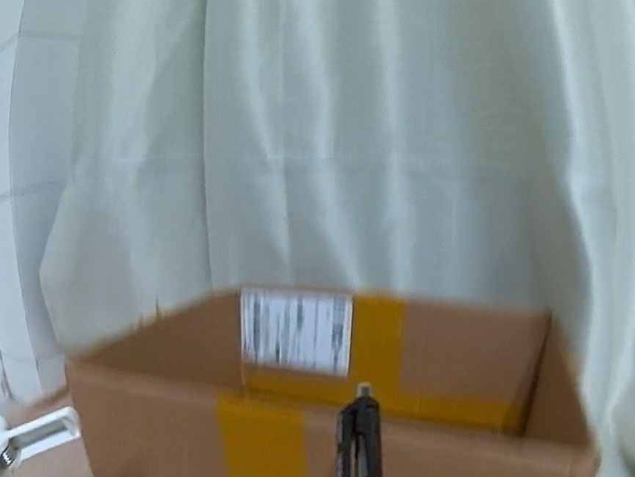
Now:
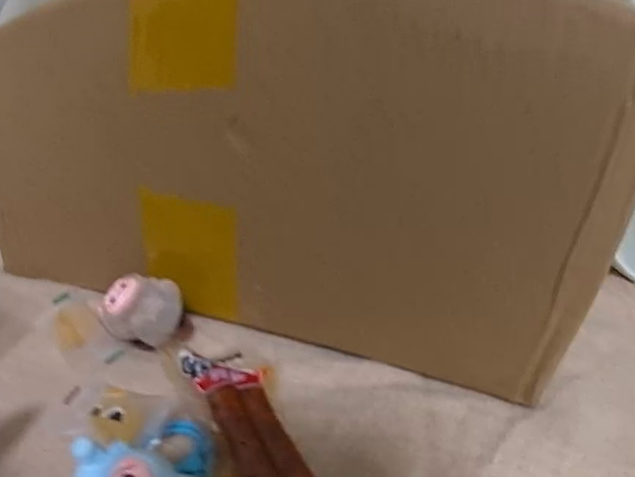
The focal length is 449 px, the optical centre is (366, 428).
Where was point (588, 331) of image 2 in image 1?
out of view
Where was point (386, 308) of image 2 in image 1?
out of view
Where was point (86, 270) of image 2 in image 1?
out of view
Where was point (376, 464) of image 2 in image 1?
out of view
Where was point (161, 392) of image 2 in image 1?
out of view
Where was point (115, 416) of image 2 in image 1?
out of view
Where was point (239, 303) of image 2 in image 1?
out of view
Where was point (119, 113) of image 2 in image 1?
out of view
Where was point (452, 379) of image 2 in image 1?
out of view
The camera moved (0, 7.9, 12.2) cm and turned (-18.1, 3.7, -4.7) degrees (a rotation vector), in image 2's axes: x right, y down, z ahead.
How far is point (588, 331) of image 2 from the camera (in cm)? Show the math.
Match in image 1: out of view, so can't triangulate
Estimated depth ≈ 24.1 cm
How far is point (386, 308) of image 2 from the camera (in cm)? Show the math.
Match in image 1: out of view, so can't triangulate
Estimated depth ≈ 17.0 cm
